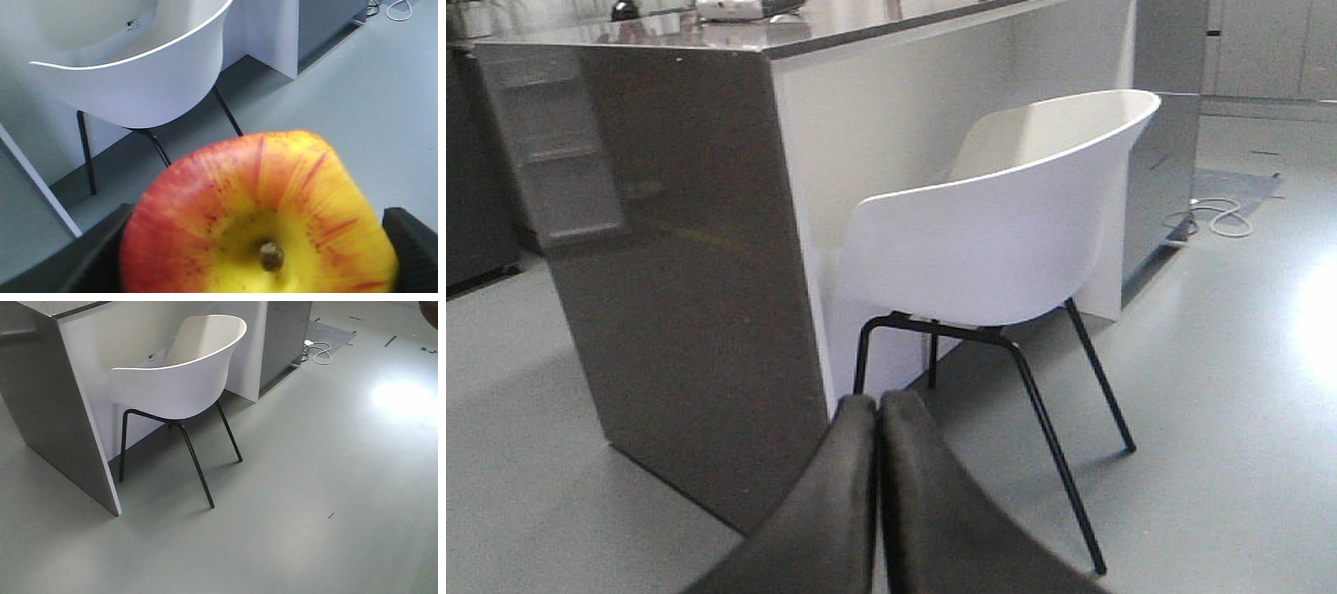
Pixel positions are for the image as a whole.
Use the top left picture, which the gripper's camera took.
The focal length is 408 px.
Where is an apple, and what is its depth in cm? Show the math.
Position in the image: (259, 236)
Opposite edges: (123, 238), (387, 238)
Apparent size = 387 - 123 = 264 px
True size ≈ 6.4 cm
Distance = focal length · true size / apparent size = 408 · 6.4 / 264 = 9.9 cm
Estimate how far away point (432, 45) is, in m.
2.085
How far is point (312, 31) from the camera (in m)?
1.871
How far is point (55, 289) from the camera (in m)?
0.077
